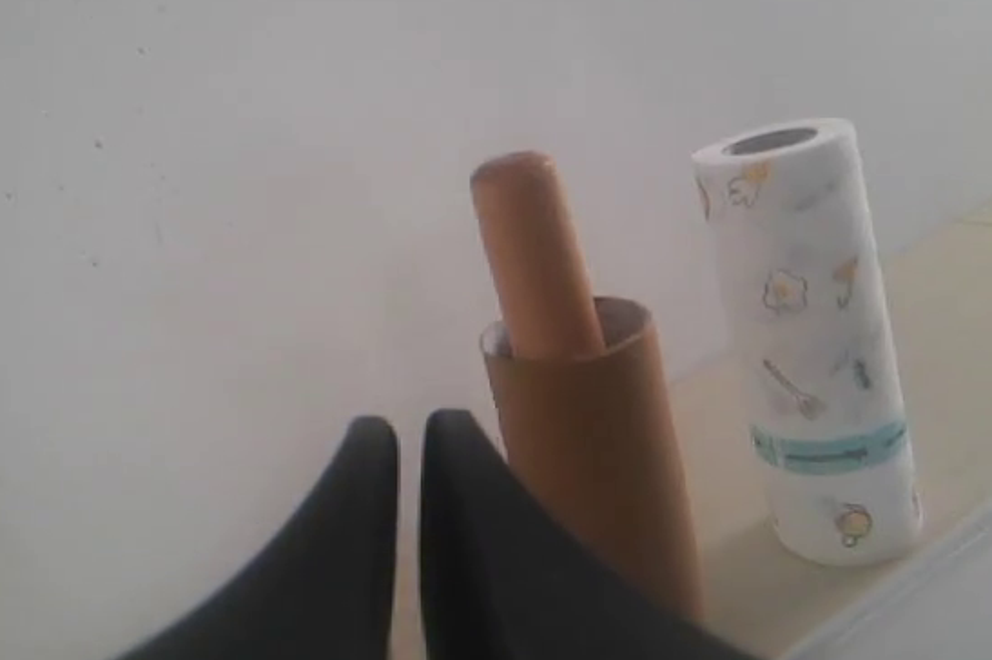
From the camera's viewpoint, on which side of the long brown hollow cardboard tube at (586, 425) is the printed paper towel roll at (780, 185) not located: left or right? Left
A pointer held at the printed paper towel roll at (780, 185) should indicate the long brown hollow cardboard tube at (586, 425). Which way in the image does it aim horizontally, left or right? Left
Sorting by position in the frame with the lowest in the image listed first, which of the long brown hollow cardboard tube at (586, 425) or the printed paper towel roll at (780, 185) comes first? The long brown hollow cardboard tube
